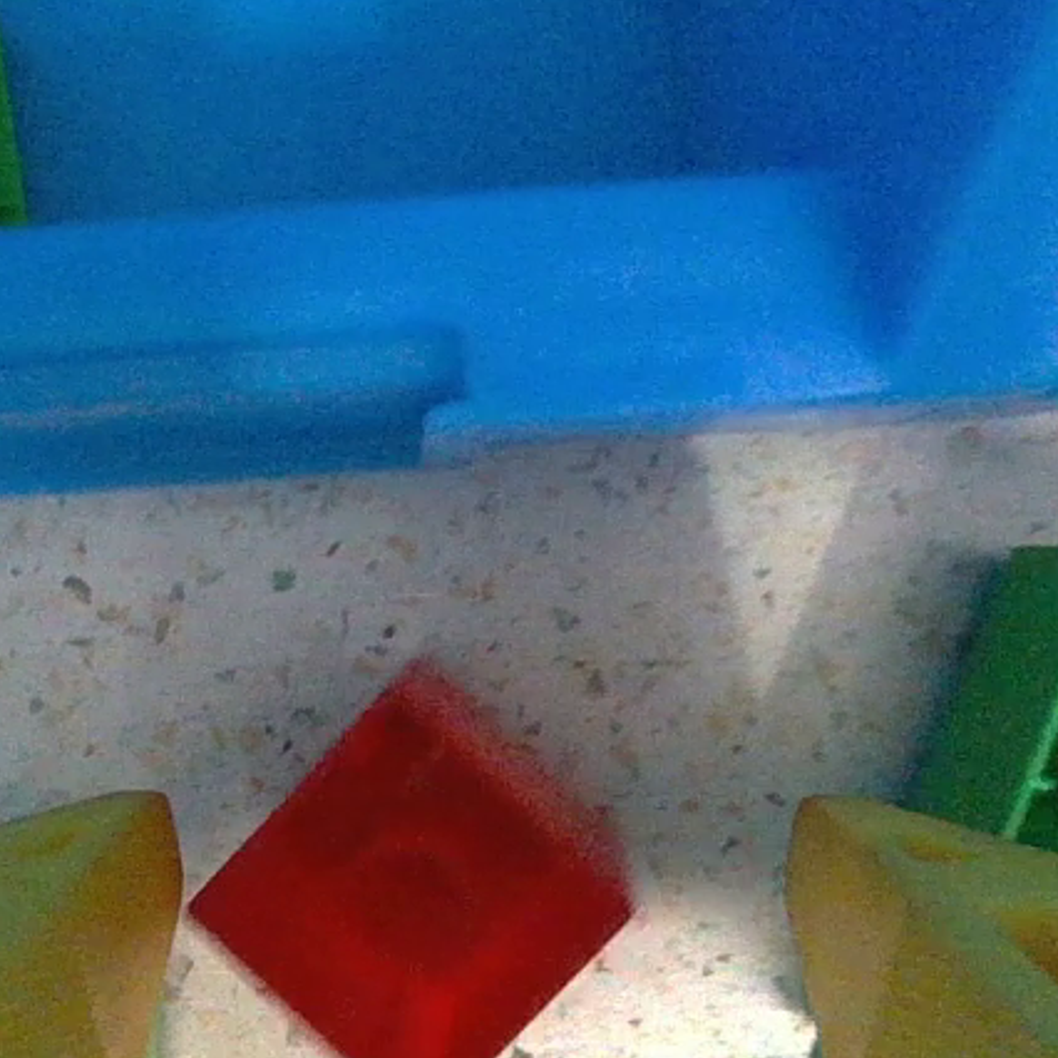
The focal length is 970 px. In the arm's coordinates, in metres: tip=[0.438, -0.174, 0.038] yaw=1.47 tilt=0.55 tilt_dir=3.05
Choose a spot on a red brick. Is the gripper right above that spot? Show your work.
Red brick: pixel (408, 880)
Going straight down, the gripper lands at: (477, 848)
Error right in the image ≈ -0.006 m
Error up in the image ≈ -0.002 m
Image right, in the arm's axes = (cos(yaw), sin(yaw)) = (cos(1.47), sin(1.47)) = (0.101, 0.995)
Image up, in the arm's axes = (-sin(yaw), cos(yaw)) = (-0.995, 0.101)
Move = error right × image right + error up × image up = -0.006 × (0.101, 0.995) + (-0.002) × (-0.995, 0.101) = (0.001, -0.006) m
New position = tip + move = (0.438, -0.174) + (0.001, -0.006) = (0.439, -0.180) m
Length of the move = √(0.001² + (-0.006)²) = 0.006 m
Lined up (within 0.02 m)? 0.006 < 0.02, so yes
